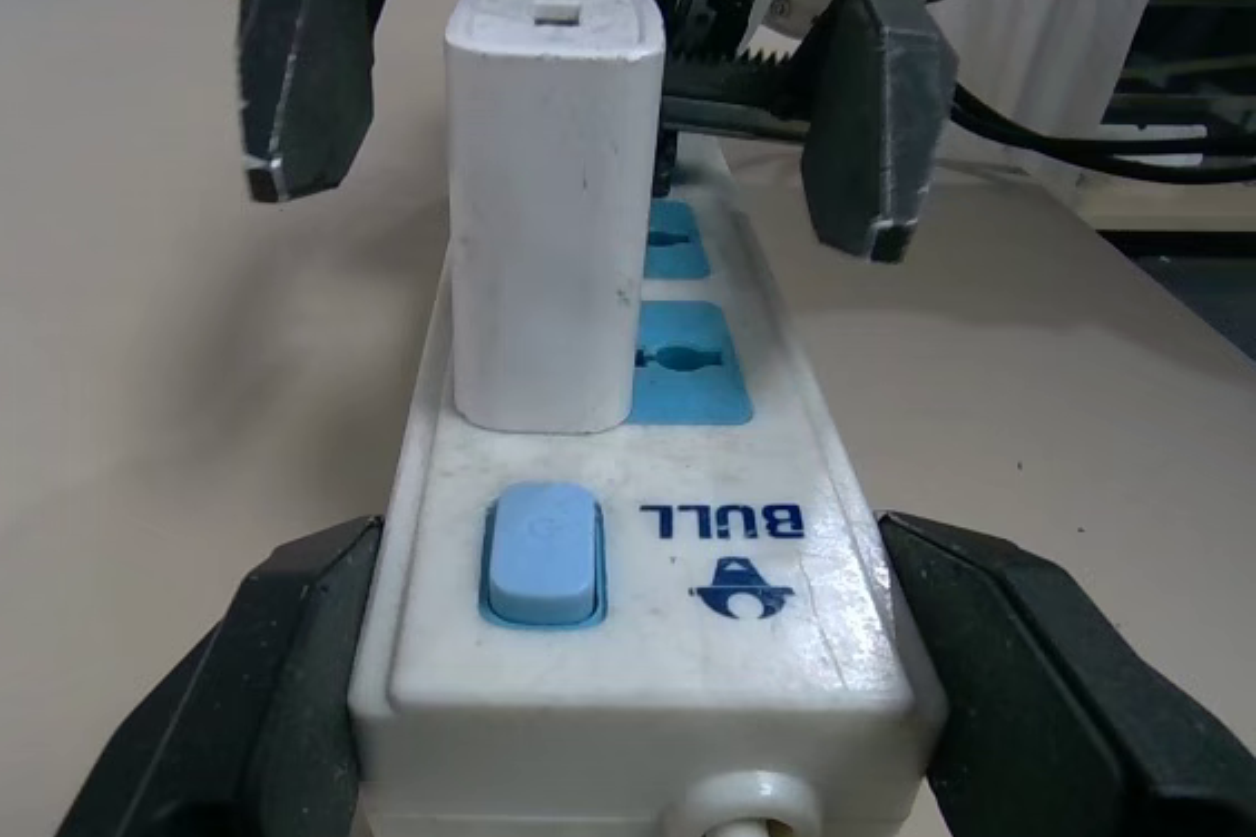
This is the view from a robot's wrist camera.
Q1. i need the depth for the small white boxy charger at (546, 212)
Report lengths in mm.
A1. 92 mm

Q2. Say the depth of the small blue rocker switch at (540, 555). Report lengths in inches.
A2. 3.5 in

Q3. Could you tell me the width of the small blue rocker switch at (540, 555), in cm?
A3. 1.3 cm

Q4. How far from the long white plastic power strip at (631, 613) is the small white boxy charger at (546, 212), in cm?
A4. 4.3 cm

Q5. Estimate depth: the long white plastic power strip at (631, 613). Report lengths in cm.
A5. 8.9 cm

